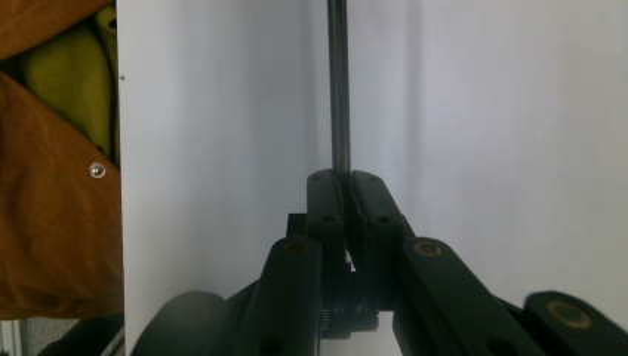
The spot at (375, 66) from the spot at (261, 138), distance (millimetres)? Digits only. 64
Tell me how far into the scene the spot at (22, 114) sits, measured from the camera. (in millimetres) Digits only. 207
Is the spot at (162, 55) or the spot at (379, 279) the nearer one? spot at (379, 279)
